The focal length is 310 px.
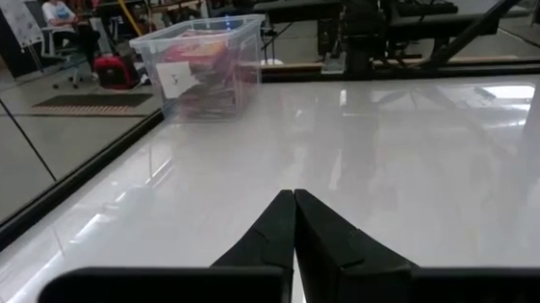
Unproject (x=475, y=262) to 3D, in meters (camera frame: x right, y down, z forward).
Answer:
(0.164, 0.088, 0.247)

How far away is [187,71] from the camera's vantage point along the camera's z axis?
0.513 m

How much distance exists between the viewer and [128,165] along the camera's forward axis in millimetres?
448

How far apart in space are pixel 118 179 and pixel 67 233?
0.103m

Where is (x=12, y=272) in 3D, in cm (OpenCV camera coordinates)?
(-24.4, 11.4, 28.7)

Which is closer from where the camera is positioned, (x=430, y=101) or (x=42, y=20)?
(x=430, y=101)

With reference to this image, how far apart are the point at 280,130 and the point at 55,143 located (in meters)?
2.831

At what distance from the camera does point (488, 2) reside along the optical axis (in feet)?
3.236

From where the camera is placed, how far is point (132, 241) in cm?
31.0

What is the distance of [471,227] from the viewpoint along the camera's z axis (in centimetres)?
28.0

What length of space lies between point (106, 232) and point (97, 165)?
153 millimetres

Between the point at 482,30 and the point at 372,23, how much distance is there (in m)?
0.201

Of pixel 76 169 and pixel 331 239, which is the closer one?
pixel 331 239

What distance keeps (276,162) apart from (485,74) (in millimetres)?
495

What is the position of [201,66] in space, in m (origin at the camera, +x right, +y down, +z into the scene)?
(-0.111, -0.138, 0.507)

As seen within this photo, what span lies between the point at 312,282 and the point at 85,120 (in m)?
3.526

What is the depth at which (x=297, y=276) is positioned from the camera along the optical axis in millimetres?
253

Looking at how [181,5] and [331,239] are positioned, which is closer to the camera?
[331,239]

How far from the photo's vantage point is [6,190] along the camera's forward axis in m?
2.136

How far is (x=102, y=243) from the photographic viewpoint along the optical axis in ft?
1.021

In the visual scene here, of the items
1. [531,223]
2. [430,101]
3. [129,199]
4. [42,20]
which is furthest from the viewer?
[42,20]

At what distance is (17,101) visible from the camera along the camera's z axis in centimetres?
387.5

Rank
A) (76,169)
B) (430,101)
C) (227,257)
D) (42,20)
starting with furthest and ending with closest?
1. (42,20)
2. (430,101)
3. (76,169)
4. (227,257)
